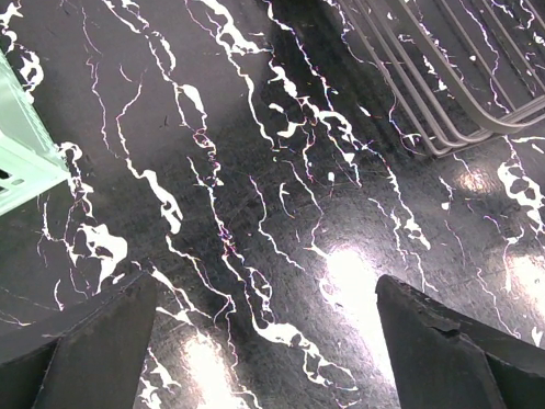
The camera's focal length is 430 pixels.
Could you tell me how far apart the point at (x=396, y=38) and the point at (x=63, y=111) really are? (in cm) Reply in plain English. The distance from the point at (x=396, y=38) to the point at (x=63, y=111) is 26.8 cm.
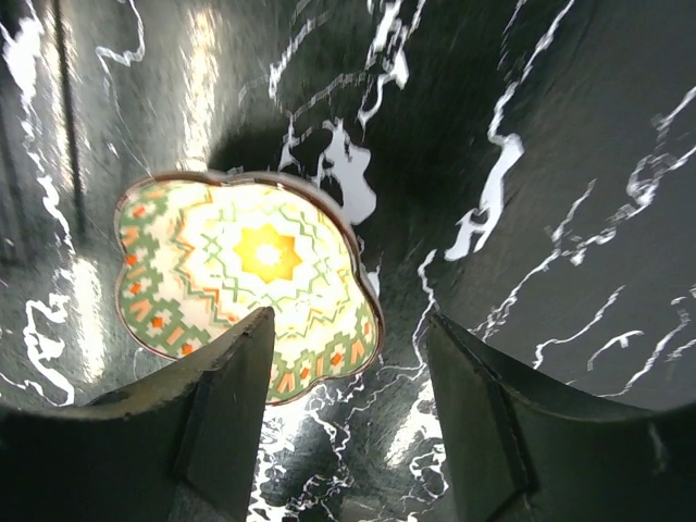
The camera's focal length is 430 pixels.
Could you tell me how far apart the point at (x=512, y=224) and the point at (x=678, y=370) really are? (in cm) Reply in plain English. The distance from the point at (x=512, y=224) to the point at (x=678, y=370) is 10.7 cm.
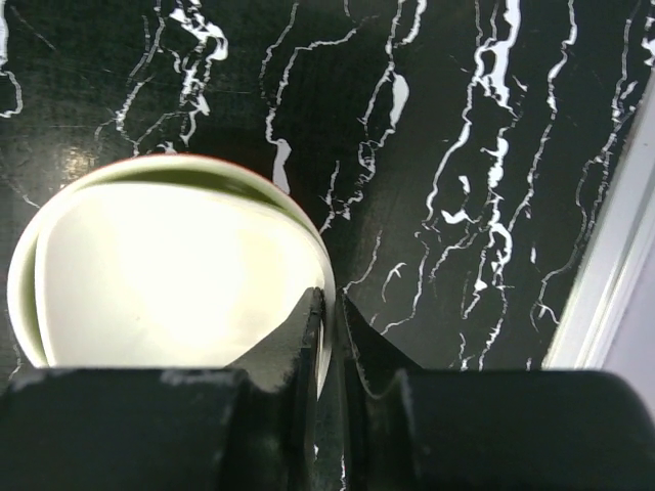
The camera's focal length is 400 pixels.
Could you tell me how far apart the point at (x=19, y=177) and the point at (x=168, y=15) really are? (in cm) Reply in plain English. The distance from the point at (x=19, y=177) to the point at (x=168, y=15) is 11.4 cm.
